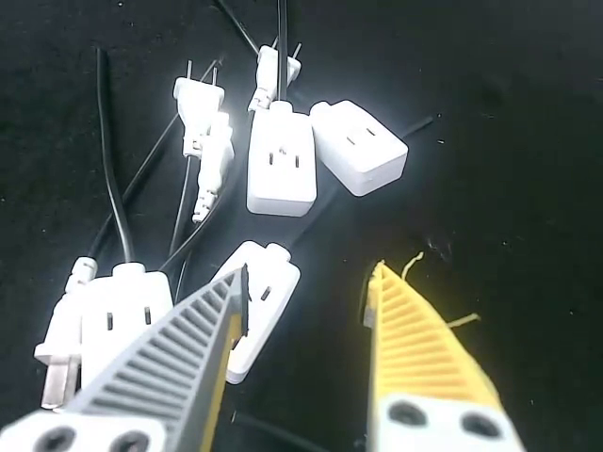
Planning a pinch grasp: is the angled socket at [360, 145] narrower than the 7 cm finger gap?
Yes

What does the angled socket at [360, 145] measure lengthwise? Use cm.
5.9 cm

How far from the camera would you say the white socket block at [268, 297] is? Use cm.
16.5 cm

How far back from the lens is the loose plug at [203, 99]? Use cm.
21.3 cm

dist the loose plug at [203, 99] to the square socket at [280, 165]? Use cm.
5.4 cm

